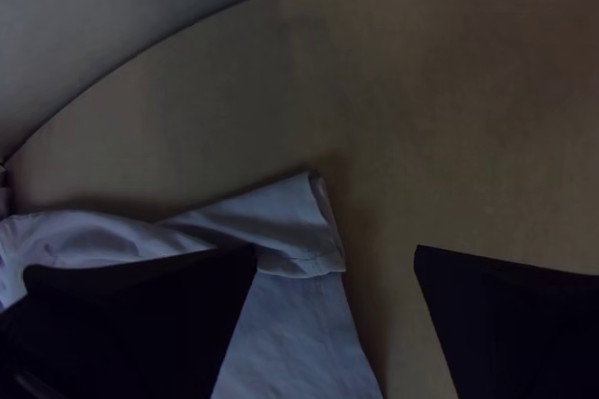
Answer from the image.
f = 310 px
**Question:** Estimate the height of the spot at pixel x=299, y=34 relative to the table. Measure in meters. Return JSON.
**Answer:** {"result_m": 0.000}

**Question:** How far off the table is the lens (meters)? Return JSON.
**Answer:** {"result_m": 0.172}

